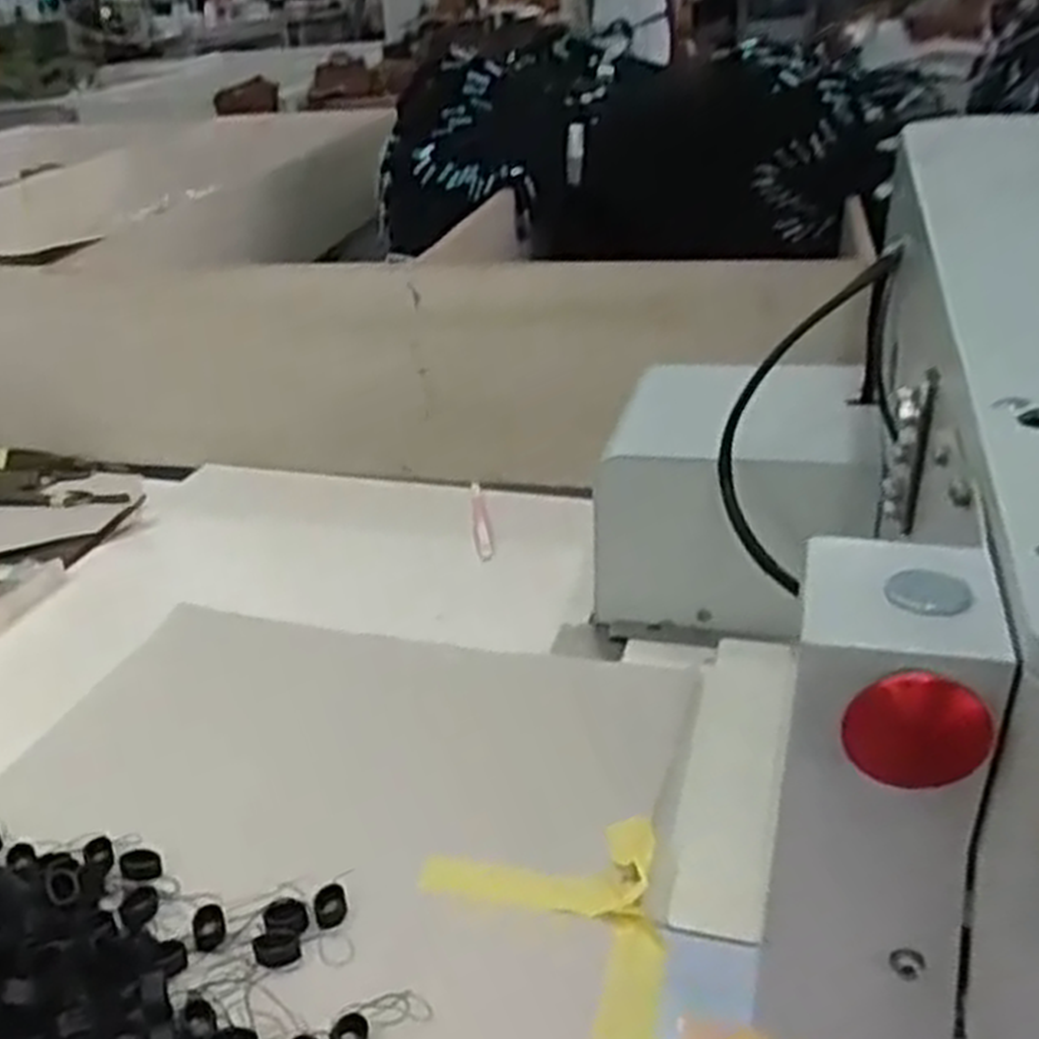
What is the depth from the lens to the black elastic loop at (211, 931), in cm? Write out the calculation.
Opposite edges: (209, 903), (209, 953)
True size parallel to the image plane ≈ 2.3 cm
Apparent size = 953 − 903 = 50 px
Focal length ≈ 1110 px
Depth = focal length × true size / apparent size = 1110 × 2.3 / 50 = 51.1 cm
